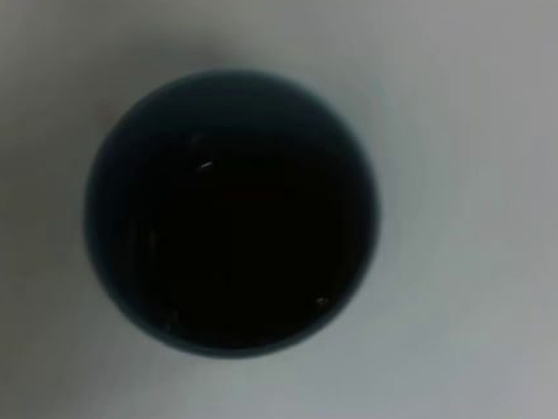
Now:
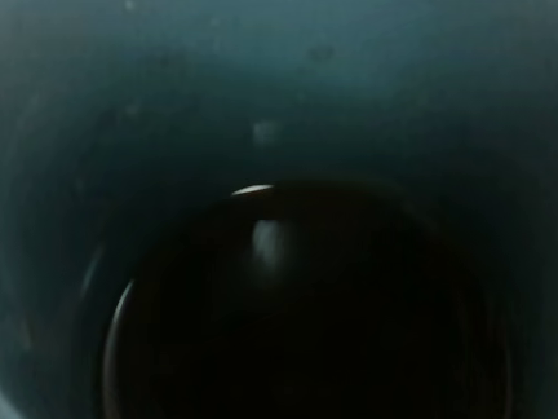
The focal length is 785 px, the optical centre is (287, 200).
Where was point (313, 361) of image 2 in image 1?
[264, 261]
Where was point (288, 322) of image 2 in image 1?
[249, 240]
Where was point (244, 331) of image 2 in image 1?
[224, 247]
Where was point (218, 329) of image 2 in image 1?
[210, 247]
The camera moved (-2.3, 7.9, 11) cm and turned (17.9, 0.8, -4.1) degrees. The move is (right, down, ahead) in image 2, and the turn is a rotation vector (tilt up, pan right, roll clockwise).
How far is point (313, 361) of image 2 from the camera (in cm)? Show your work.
In image 1: (264, 261)
Lens distortion: small
Corrected for the turn = (264, 261) rotated by (-17.9, -0.8, 4.1) degrees = (237, 520)
Parallax in y = 520 - 361 = 159 px
Pixels from centre = 520 - 200 = 320 px
Depth = (focal length * move down - pixels from centre * move ahead) / parallax = (785 * 7.9 - 320 * 11) / 159 = (6201.5 - 3520) / 159 = 2681.5 / 159 = 16.9 cm
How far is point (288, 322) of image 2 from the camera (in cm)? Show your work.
In image 1: (249, 240)
Lens distortion: small
Corrected for the turn = (249, 240) rotated by (-17.9, -0.8, 4.1) degrees = (223, 495)
Parallax in y = 495 - 322 = 173 px
Pixels from centre = 495 - 200 = 295 px
Depth = (focal length * move down - pixels from centre * move ahead) / parallax = (785 * 7.9 - 295 * 11) / 173 = (6201.5 - 3245) / 173 = 2956.5 / 173 = 17.1 cm
